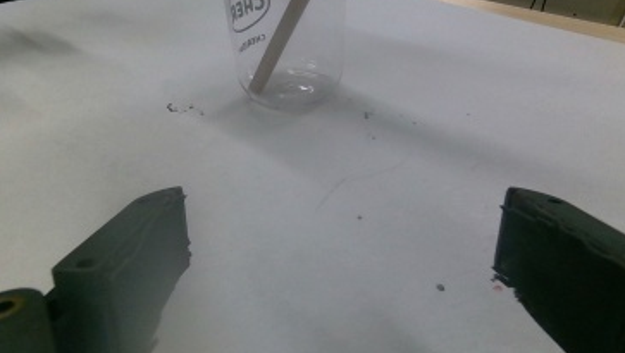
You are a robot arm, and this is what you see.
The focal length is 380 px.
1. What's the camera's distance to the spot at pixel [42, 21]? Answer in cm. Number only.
39.0
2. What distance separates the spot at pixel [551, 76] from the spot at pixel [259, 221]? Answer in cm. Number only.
24.3
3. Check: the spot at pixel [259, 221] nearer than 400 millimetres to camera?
Yes.
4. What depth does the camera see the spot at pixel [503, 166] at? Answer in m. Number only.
0.202
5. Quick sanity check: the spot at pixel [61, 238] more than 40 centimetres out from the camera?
No.
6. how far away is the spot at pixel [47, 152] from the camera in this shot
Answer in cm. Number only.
21.9
